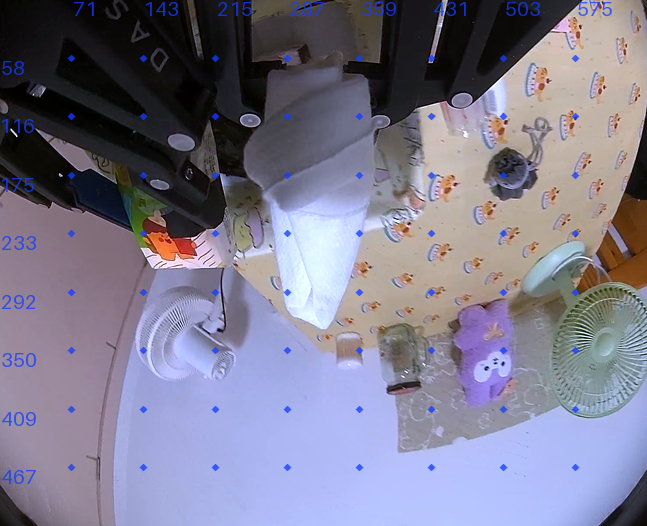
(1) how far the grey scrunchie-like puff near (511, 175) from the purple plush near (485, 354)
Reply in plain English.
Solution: The distance is about 15.1 in.
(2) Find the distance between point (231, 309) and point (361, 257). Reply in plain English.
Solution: About 26.6 in, straight-line.
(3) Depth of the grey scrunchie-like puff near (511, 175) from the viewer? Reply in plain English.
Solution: 8.1 in, roughly.
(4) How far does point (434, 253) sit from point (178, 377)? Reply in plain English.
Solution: Just about 28.8 in.
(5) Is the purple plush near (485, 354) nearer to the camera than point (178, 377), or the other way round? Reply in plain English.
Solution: Looks like the purple plush near (485, 354).
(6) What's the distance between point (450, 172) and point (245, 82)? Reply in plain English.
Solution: roughly 9.7 in
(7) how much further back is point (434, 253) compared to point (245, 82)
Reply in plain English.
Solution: My estimate is 11.5 in.
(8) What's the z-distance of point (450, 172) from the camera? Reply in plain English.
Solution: Roughly 9.7 in.
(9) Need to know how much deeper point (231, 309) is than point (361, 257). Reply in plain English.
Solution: It's 21.2 in deeper.
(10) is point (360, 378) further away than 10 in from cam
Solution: Yes
